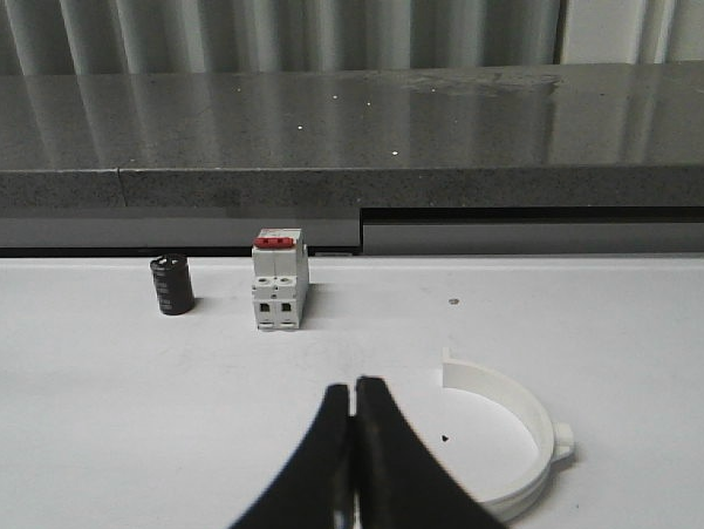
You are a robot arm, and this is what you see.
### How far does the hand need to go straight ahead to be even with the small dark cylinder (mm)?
352

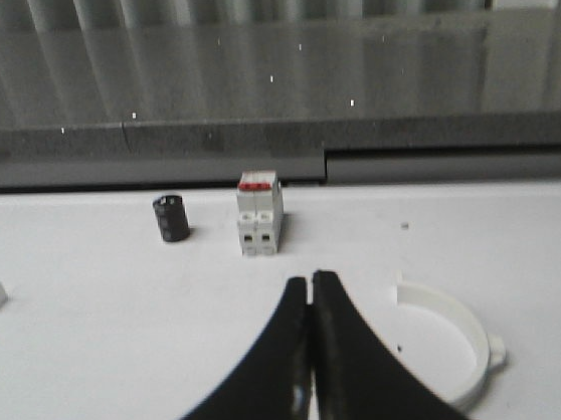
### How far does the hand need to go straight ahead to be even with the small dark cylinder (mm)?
361

